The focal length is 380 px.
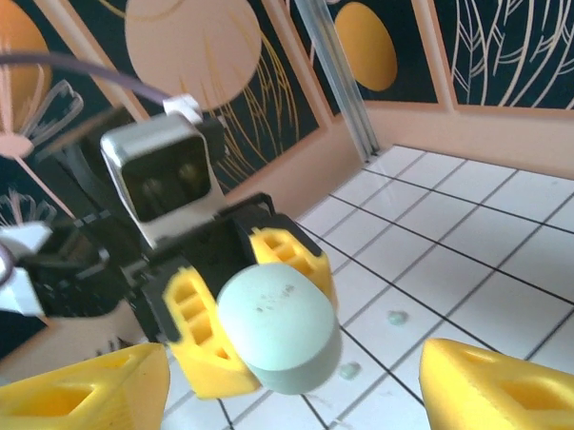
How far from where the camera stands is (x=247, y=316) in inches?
5.80

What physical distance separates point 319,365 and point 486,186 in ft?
1.963

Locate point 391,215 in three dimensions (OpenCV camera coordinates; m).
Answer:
(0.191, 0.001, 0.686)

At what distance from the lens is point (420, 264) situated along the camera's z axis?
22.22 inches

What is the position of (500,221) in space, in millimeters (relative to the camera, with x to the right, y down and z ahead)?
(318, 9, 559)

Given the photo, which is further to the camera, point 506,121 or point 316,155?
point 316,155

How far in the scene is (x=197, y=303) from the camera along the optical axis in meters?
0.169

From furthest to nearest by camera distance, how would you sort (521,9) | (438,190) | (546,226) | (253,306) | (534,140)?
1. (438,190)
2. (534,140)
3. (546,226)
4. (521,9)
5. (253,306)

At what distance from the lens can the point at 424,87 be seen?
0.693 m

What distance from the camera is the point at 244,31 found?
74.2 cm

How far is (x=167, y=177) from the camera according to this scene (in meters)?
0.175

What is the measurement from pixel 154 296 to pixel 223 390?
53 millimetres

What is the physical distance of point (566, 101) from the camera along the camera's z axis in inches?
19.85

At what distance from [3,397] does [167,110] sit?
166 millimetres

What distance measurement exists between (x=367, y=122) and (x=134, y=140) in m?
0.805

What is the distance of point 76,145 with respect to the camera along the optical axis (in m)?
0.226

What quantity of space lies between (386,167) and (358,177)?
6.5 centimetres

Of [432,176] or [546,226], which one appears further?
[432,176]

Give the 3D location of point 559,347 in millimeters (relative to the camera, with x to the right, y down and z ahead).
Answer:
(287, 140, 391)

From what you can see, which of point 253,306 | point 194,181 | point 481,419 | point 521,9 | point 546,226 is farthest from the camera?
point 546,226

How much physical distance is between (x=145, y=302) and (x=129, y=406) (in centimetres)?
13.8

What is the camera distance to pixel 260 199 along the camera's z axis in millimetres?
235

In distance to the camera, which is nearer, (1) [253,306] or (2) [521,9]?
(1) [253,306]
